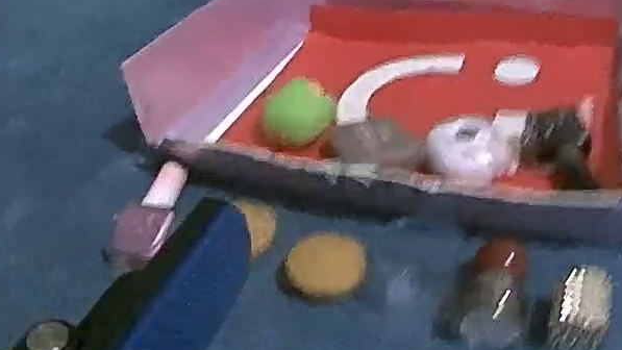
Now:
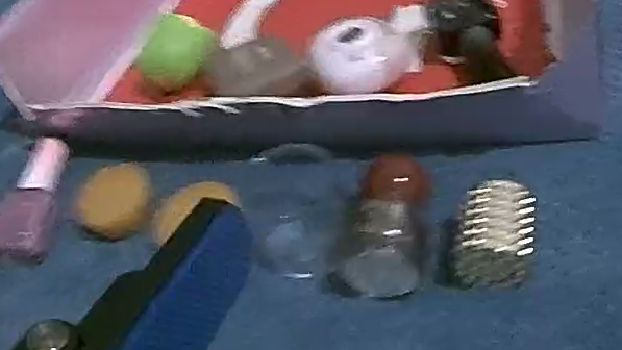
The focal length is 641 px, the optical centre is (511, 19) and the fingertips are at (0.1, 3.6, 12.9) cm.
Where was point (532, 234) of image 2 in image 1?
[604, 317]
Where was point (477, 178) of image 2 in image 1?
[568, 267]
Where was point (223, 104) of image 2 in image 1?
[352, 174]
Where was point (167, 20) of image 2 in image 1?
[290, 82]
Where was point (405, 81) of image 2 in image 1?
[506, 178]
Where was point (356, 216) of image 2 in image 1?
[470, 283]
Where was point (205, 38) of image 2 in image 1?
[328, 107]
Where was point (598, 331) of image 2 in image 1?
out of view
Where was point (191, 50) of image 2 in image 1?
[317, 117]
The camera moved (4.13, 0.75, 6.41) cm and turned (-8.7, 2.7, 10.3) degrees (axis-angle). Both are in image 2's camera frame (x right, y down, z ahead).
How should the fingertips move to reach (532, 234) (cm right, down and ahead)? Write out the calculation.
Same point in image 1: (604, 317)
Lens distortion: too large to triangulate
Depth by eye: about 22.3 cm
Right of the camera: about 0.8 cm
Down from the camera: about 7.8 cm
From the fingertips = (right, down, depth) - fingertips = (0.8, 7.8, 22.3) - (0.1, 3.6, 12.9) = (0.7, 4.2, 9.4) cm
Is that point where the fingertips would close? no
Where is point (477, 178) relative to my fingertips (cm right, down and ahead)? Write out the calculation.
Same point in image 1: (568, 267)
Lens distortion: too large to triangulate
Depth by eye: about 25.0 cm
Right of the camera = (x - centre x) * depth / focal length = (477 - 511) * 25.0 / 641 = -1.3 cm
Down from the camera = (y - centre y) * depth / focal length = (178 - 19) * 25.0 / 641 = 6.2 cm
From the fingertips = (right, down, depth) - fingertips = (-1.3, 6.2, 25.0) - (0.1, 3.6, 12.9) = (-1.4, 2.6, 12.1) cm
Is that point where the fingertips would close? no
